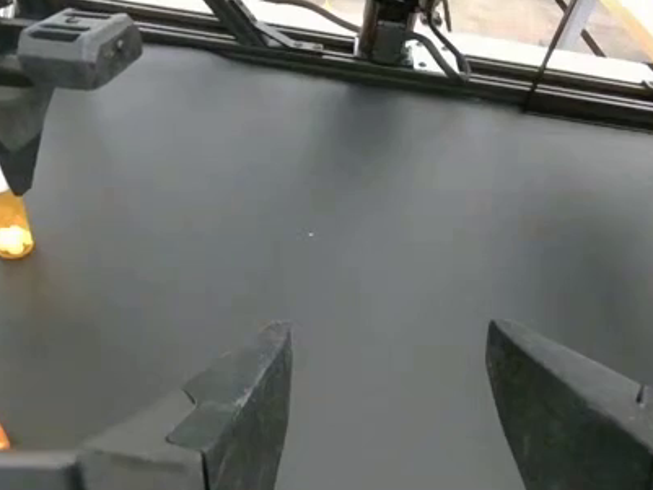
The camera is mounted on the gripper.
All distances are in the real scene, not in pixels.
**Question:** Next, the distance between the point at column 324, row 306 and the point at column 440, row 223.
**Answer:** 130 mm

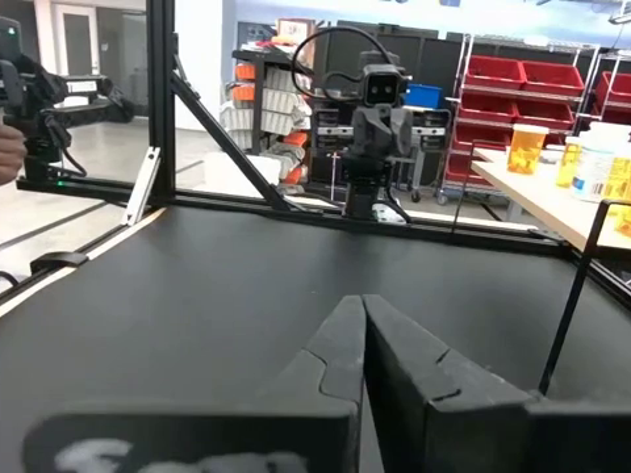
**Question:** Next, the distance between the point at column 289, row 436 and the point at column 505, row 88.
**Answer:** 4623 mm

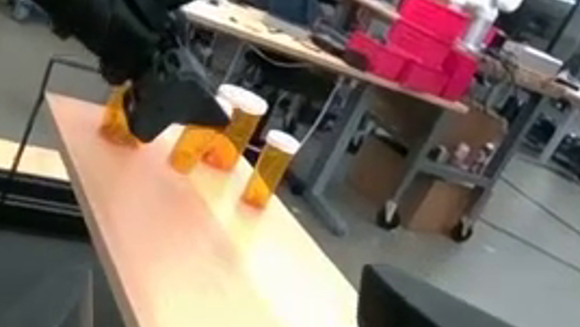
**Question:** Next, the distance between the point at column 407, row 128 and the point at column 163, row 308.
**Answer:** 3361 mm

